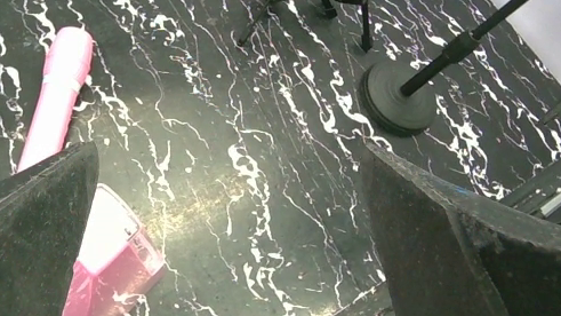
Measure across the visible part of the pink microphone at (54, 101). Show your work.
Actual span ≈ 3.3 cm
Opposite edges: (39, 97), (73, 106)
Apparent span = √((73 - 39)² + (106 - 97)²) = 35 px
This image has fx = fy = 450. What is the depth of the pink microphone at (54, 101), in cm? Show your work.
Depth = focal length × actual span / apparent span = 450 × 3.3 / 35 = 42.4 cm
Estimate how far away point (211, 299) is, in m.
0.424
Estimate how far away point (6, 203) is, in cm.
9.1
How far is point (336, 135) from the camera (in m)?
0.551
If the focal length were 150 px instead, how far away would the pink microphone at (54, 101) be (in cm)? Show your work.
Depth = focal length × actual span / apparent span = 150 × 3.3 / 35 = 14.1 cm
